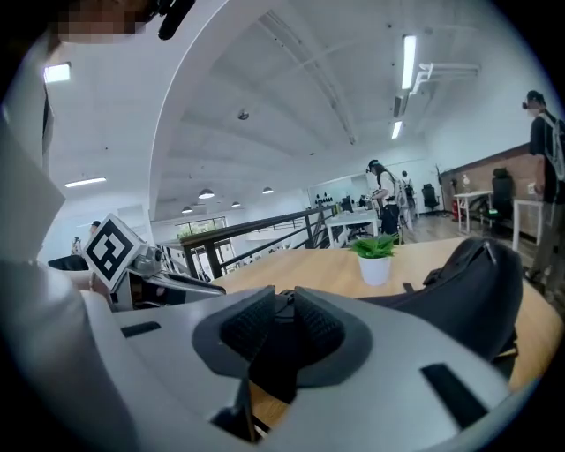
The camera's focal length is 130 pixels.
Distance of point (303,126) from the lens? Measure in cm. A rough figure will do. Around 357 cm.
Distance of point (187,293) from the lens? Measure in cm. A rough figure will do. Around 13 cm.
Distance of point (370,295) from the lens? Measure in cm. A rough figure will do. Around 31 cm.
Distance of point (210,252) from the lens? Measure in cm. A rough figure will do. Around 79 cm.
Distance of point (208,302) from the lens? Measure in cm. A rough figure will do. Around 7 cm.
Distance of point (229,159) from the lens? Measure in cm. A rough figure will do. Around 436 cm.
